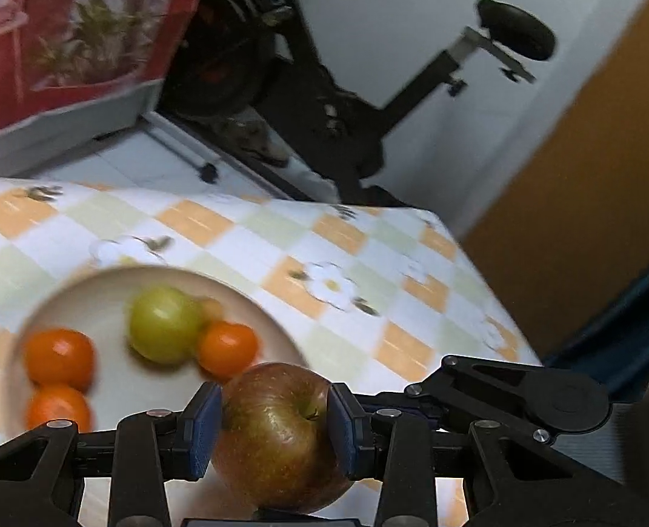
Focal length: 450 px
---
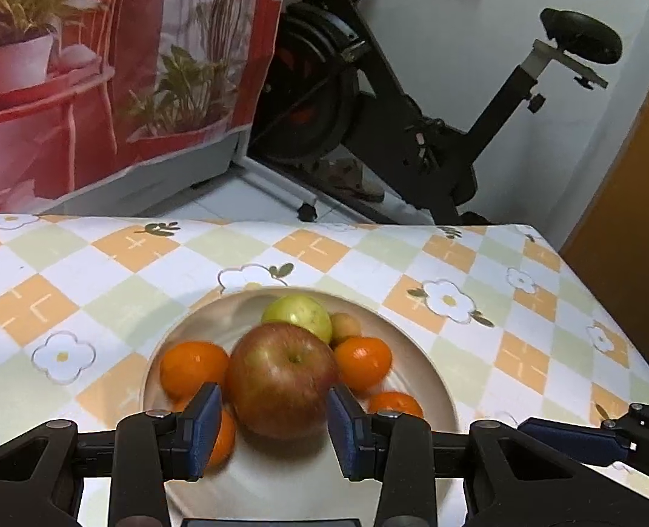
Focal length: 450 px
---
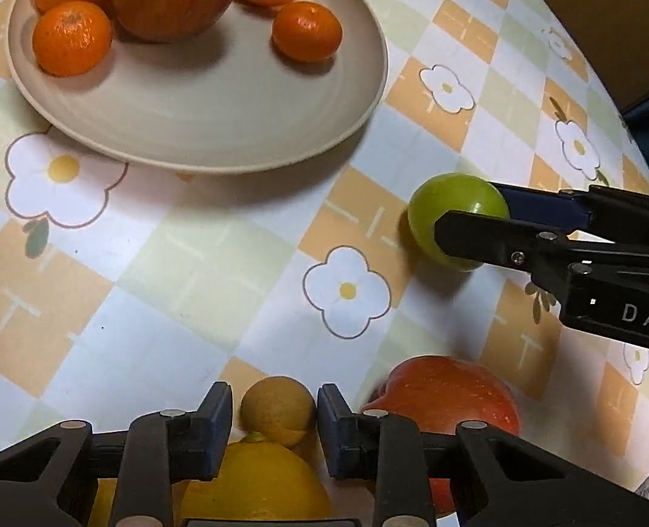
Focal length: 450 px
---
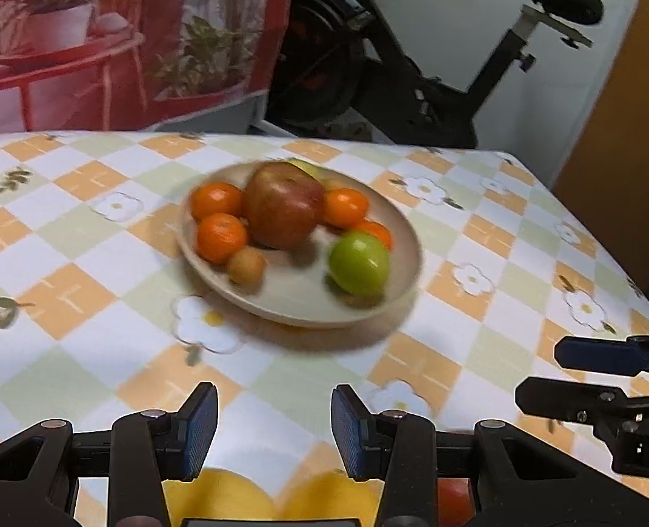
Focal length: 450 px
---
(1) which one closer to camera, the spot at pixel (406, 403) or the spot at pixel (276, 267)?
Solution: spot at pixel (406, 403)
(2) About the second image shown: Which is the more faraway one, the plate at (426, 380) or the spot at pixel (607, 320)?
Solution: spot at pixel (607, 320)
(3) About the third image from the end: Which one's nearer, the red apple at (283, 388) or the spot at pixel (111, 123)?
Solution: red apple at (283, 388)
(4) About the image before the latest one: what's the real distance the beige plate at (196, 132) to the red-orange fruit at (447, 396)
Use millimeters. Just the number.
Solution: 154
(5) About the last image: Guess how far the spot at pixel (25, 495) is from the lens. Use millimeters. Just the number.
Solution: 56
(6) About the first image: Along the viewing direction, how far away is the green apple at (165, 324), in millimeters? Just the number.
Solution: 253
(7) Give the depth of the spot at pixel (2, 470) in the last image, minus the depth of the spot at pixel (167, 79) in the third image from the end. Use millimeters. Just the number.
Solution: -827
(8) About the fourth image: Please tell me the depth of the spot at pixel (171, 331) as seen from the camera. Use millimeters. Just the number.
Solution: 282
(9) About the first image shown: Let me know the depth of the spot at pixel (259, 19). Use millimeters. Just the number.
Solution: 1049
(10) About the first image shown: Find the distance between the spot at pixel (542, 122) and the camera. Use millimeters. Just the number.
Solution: 1202
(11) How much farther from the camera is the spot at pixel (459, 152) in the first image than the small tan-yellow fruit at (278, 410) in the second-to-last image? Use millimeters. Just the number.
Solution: 1206
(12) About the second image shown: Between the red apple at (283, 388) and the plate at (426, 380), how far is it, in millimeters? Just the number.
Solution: 125
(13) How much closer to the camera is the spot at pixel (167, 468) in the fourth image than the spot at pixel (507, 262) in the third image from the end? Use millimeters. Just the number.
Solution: 409
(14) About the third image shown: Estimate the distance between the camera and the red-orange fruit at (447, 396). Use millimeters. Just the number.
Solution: 154
